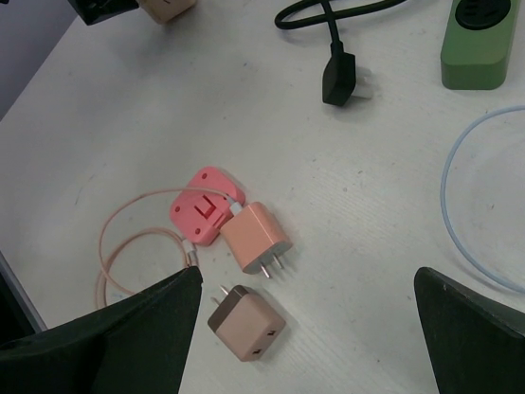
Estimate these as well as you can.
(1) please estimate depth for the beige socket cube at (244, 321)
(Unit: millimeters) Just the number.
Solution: 274
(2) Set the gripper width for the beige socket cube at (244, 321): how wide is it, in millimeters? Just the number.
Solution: 48
